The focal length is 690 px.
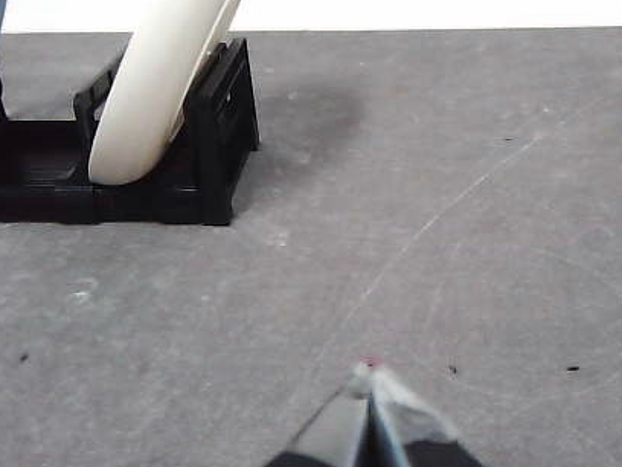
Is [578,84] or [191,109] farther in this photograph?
[578,84]

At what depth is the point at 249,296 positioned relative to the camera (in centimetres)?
35.7

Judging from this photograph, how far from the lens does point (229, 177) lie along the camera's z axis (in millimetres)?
437

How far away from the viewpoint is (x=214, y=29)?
1.186 ft

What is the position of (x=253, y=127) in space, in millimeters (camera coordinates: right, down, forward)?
(-42, -78, 514)

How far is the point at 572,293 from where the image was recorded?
0.339m

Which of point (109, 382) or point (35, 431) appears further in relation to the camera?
point (109, 382)

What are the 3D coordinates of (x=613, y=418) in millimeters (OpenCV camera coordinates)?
(123, 75, 269)

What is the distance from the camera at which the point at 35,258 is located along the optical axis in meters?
0.402

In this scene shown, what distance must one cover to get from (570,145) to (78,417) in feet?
1.203

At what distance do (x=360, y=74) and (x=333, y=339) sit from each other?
37.1cm

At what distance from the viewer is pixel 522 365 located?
29.9 cm

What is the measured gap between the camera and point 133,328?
13.50 inches

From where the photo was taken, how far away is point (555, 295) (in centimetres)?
33.9

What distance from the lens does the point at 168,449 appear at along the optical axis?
27.6 centimetres

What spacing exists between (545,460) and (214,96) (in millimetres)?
257

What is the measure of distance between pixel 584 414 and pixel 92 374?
0.214m

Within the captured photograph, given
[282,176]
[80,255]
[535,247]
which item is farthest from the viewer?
[282,176]

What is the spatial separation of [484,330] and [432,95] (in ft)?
1.013

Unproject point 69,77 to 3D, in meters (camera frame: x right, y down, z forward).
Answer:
(-0.222, -0.144, 0.667)

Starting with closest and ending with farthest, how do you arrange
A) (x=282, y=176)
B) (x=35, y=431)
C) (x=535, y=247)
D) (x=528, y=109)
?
1. (x=35, y=431)
2. (x=535, y=247)
3. (x=282, y=176)
4. (x=528, y=109)

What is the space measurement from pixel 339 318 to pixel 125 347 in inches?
3.98
